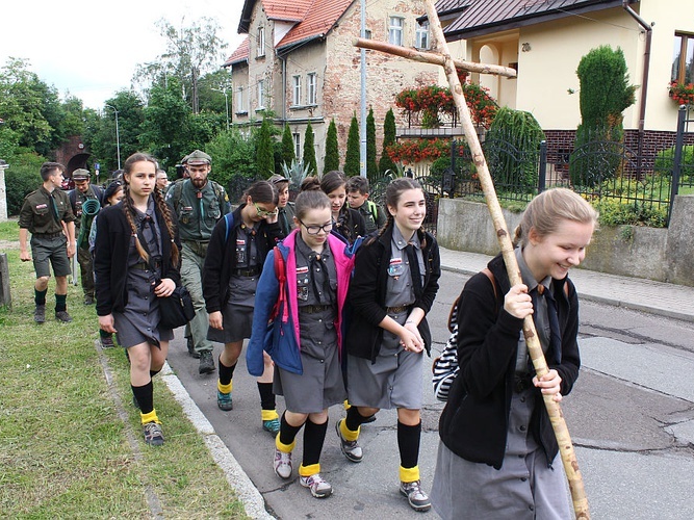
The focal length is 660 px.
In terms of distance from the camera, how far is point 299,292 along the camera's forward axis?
3841 mm

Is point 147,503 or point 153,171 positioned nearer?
point 147,503

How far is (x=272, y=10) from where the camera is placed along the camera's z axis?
3414cm

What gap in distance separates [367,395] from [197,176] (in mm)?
3236

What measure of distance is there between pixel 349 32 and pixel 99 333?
1027 inches

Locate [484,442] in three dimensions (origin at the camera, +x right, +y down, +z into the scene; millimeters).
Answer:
(481, 641, 2337)

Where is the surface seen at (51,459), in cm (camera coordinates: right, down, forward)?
(-186, 125, 414)

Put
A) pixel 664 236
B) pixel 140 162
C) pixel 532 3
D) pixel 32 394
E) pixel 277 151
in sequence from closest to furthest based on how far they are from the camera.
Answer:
pixel 140 162, pixel 32 394, pixel 664 236, pixel 532 3, pixel 277 151

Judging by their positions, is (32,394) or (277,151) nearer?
(32,394)

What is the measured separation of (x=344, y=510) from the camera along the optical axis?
3.73 metres

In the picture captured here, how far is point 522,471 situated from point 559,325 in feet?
1.78

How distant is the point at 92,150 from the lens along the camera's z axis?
68.9 m

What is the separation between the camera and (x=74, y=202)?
9.09 m

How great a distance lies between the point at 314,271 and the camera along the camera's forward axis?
3.87 m

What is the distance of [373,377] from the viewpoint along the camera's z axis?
3.80 m

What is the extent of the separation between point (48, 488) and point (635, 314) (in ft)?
25.1

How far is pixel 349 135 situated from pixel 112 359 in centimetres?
2385

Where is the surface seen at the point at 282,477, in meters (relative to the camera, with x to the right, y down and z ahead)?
(-0.40, 1.35, 4.09)

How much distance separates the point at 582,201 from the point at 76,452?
353 cm

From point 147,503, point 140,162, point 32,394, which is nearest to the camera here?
point 147,503

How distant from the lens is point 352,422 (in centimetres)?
423

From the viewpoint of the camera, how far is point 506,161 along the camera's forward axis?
14.1 meters

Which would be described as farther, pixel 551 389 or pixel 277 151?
pixel 277 151
